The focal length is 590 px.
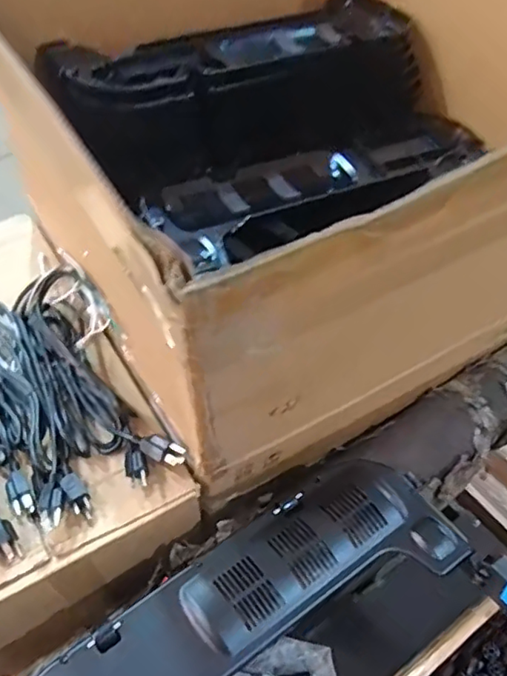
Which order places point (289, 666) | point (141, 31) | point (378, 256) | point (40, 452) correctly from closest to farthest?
1. point (378, 256)
2. point (289, 666)
3. point (40, 452)
4. point (141, 31)

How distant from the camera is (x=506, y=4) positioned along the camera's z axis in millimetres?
841

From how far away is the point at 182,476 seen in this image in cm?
63.3

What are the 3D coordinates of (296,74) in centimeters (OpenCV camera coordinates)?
(4.9, -30.7, 79.6)

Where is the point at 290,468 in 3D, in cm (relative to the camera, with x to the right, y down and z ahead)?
(4.6, 16.8, 71.6)

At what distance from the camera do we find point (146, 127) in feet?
2.349

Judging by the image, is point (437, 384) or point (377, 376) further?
point (437, 384)

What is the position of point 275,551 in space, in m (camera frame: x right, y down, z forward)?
(0.023, 0.226, 0.584)

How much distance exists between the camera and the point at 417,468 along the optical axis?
71.4 cm

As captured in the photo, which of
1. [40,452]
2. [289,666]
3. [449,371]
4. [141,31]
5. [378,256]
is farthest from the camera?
[141,31]

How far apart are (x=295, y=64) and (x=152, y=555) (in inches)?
24.46

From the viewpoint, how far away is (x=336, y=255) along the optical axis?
489 millimetres

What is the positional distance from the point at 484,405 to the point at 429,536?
0.741 ft

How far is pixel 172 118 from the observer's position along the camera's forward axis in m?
0.723

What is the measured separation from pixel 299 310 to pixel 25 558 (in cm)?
38.4

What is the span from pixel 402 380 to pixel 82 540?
0.415 meters

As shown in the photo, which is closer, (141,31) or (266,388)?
(266,388)

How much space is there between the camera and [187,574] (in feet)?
1.849

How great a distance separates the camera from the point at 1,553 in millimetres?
578

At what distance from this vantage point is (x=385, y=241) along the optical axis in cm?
51.5

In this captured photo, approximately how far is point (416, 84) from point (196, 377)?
618mm

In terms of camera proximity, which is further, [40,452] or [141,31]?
[141,31]

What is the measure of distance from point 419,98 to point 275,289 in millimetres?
572
